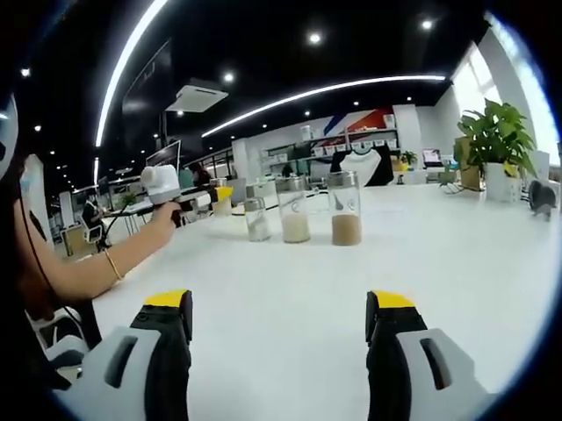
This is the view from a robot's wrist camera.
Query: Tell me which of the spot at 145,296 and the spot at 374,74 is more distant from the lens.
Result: spot at 374,74
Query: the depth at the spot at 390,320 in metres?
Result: 0.06
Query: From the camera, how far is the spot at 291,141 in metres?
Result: 5.35
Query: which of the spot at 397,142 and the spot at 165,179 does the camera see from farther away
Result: spot at 397,142
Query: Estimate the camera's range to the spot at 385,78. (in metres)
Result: 2.40
